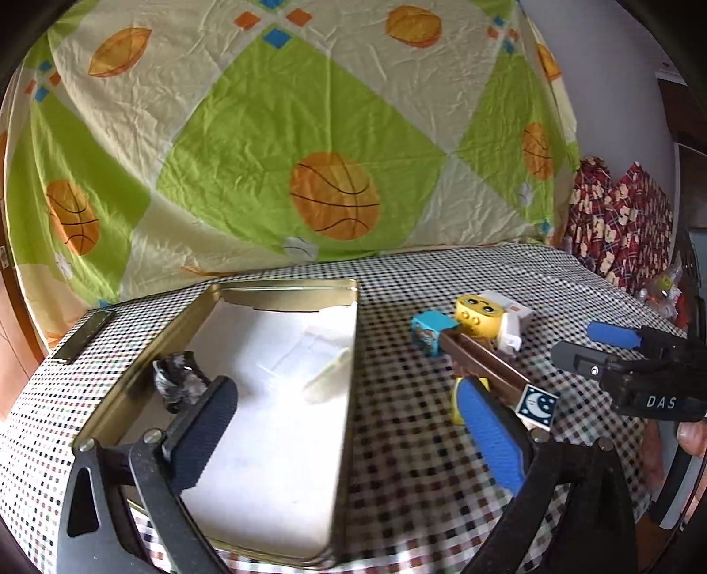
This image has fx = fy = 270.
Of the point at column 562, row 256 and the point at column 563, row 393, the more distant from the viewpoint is the point at column 562, row 256.
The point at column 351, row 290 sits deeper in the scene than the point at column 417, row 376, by 8 cm.
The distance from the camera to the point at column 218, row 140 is 34 cm.
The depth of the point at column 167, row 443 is 6 cm.
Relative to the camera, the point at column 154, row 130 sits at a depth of 29 cm.
